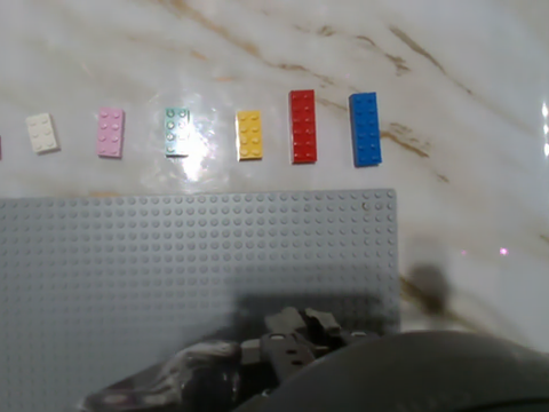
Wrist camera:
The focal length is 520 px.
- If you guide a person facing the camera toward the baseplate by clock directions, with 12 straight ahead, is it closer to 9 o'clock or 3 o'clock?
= 3 o'clock
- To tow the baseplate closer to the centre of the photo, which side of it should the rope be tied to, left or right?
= right
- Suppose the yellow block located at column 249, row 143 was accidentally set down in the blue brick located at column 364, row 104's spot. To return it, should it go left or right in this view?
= left
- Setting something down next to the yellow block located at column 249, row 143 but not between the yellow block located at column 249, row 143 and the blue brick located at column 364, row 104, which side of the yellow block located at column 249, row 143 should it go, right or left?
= left
